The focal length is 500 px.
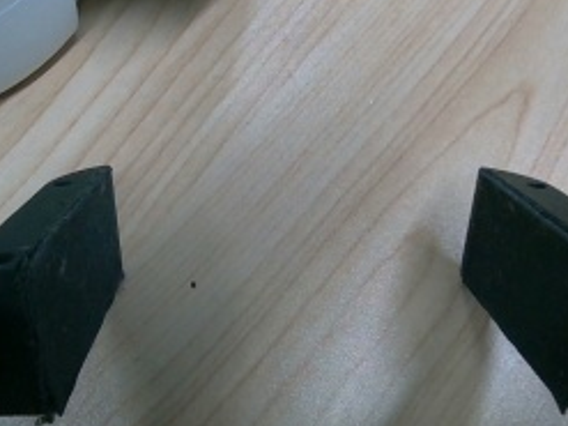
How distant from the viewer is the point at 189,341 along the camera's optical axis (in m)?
0.096

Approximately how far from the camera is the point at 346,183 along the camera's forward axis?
113mm

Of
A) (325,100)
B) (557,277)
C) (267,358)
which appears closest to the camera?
(557,277)

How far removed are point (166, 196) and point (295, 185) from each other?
0.094 ft

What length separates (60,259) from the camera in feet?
0.225

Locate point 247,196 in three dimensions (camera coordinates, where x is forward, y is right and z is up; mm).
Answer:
(111, -8, 4)

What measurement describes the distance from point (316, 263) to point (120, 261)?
4.0 centimetres

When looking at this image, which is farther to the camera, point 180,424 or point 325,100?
point 325,100

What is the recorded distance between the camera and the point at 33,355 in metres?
0.063

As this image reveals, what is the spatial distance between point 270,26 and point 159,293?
0.076 meters

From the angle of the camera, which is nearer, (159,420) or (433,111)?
(159,420)

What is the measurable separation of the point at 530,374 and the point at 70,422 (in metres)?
0.087

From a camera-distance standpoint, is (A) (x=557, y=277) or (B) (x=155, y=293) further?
(B) (x=155, y=293)

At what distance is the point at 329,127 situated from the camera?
12.0 cm

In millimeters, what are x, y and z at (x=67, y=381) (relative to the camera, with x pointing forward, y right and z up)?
(70, -31, -24)

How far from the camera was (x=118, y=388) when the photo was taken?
0.301 feet

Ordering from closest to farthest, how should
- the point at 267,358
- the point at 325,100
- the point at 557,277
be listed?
the point at 557,277 → the point at 267,358 → the point at 325,100

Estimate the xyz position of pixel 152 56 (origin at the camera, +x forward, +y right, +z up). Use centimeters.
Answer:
(12.6, -3.4, 4.0)

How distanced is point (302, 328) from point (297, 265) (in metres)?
0.013

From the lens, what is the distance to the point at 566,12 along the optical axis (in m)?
0.141

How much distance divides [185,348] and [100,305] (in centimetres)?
2.1

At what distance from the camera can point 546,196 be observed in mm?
79

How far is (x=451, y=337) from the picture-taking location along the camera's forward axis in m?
0.100
